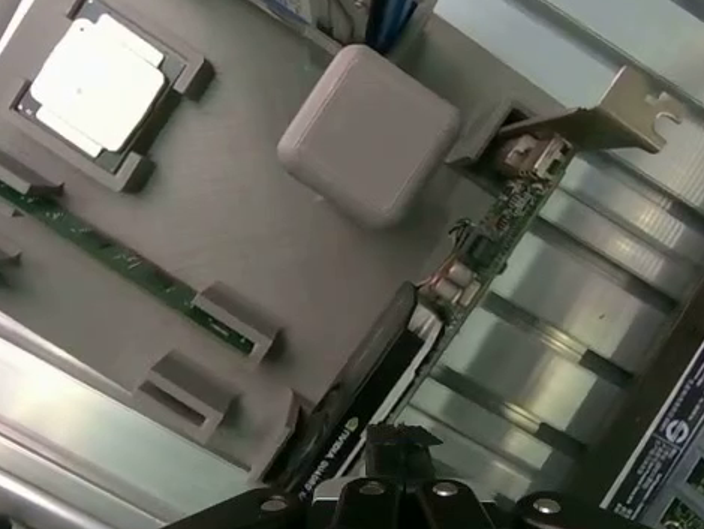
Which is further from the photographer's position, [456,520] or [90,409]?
[90,409]

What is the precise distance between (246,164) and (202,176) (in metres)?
0.019

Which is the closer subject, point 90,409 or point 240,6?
point 240,6

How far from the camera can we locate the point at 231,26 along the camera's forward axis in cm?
24.6

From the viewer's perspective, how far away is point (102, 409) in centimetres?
26.8

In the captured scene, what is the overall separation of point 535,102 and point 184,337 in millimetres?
183

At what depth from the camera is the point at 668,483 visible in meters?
0.255

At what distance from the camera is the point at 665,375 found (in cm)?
25.3

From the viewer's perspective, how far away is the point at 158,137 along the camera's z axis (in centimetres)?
25.1

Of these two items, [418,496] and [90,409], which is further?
[90,409]

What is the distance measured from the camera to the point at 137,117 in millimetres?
235

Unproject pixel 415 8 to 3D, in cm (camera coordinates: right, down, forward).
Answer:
(2.3, -9.3, 21.1)

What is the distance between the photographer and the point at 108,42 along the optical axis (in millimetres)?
233

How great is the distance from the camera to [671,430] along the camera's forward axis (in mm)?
254

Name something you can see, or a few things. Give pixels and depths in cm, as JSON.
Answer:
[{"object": "memory stick", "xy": [102, 248], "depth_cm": 23.7}]

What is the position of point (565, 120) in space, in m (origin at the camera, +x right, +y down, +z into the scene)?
(0.058, -0.039, 0.157)

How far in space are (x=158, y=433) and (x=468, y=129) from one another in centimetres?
19.3

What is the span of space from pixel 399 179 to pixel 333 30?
0.371 feet
